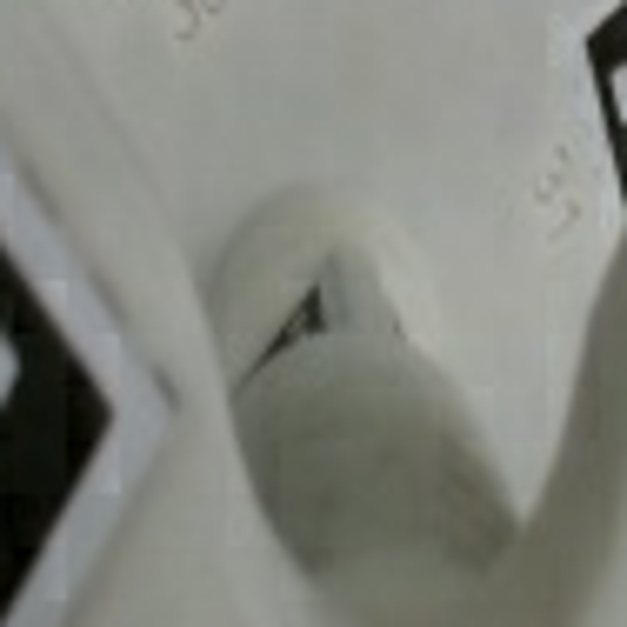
please estimate depth for pixel [510, 610]
Measure in centimeters. Number only.

6.9

I need to know which of pixel [530, 343] and pixel [150, 596] is farther from the camera.

pixel [530, 343]

Pixel [123, 603] is how far from the camera? Measure in centimeters. Number only.

6.0

Which of these is closer to the viewer: pixel [243, 23] or pixel [210, 523]?

pixel [210, 523]

Tell me the distance from the viewpoint to pixel [616, 556]. Measure in centimeters. Number only.

6.1

Determine the distance from pixel [243, 23] to pixel [530, 343]. Measure in centimeters. Number only.

5.6

Please estimate how far pixel [150, 596] lies from pixel [210, 523]. Measure in centimeters. Number only.

0.4

